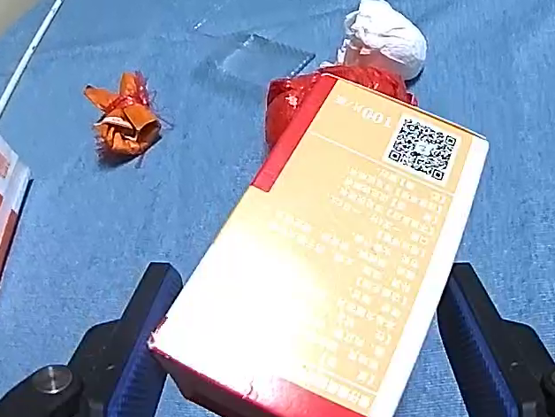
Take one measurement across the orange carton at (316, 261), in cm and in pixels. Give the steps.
Physical size ≈ 3.8 cm
Edges: (227, 221), (433, 314)
Size in pixels = √((433 − 227)² + (314 − 221)²) = 226 px
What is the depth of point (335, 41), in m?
0.391
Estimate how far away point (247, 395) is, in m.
0.073
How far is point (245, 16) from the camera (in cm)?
45.8
